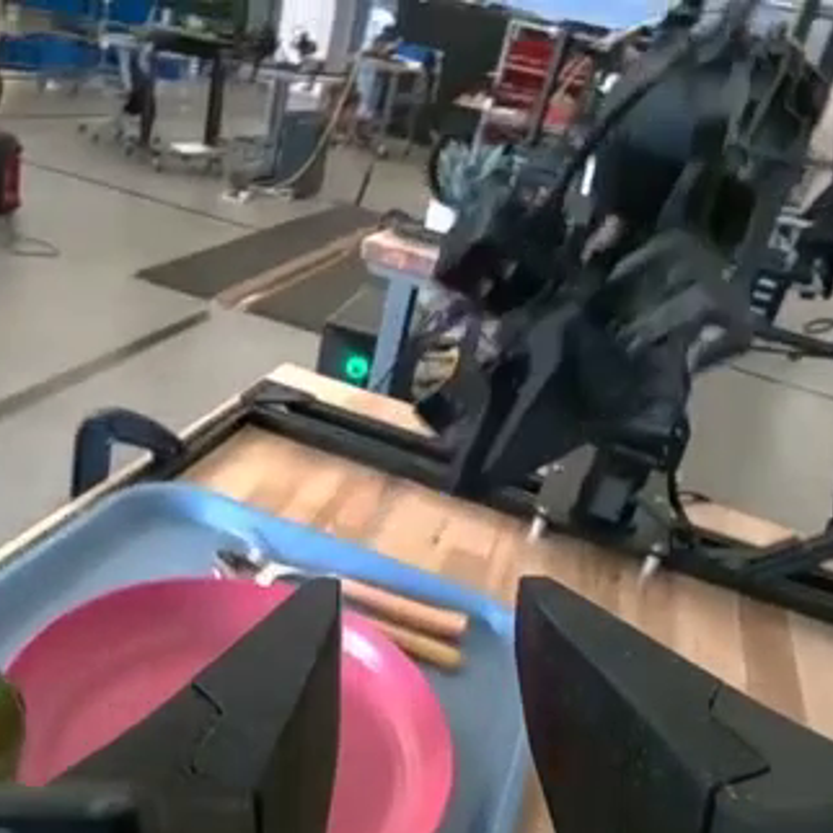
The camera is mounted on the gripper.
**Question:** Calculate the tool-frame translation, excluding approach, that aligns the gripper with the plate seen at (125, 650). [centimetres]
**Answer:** left 15.8 centimetres, then down 22.5 centimetres

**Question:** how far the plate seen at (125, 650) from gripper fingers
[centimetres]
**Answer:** 44.7 centimetres

